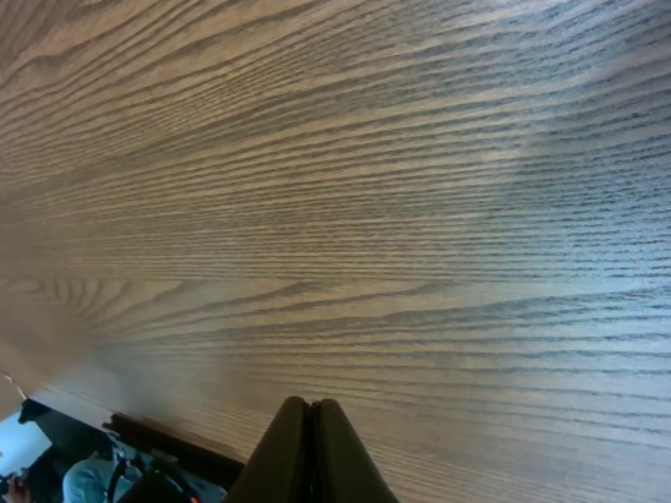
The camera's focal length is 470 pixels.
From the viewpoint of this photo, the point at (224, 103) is 8 in away.
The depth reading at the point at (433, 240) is 8 in.
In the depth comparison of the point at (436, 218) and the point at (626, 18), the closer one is the point at (626, 18).
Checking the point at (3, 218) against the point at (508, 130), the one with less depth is the point at (508, 130).
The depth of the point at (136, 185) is 11 in.
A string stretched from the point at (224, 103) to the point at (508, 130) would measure 5 in.
